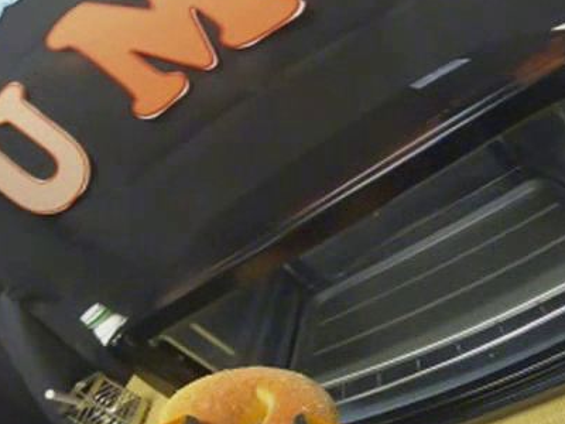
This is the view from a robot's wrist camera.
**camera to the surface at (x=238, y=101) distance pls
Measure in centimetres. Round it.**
74 centimetres

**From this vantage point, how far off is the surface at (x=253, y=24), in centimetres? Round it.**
68 centimetres

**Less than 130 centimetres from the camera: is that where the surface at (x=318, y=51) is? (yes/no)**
yes

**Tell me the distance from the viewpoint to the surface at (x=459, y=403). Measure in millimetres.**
219 millimetres

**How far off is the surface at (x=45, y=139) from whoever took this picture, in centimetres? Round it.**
83 centimetres

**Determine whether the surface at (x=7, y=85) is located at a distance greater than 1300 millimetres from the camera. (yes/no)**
no

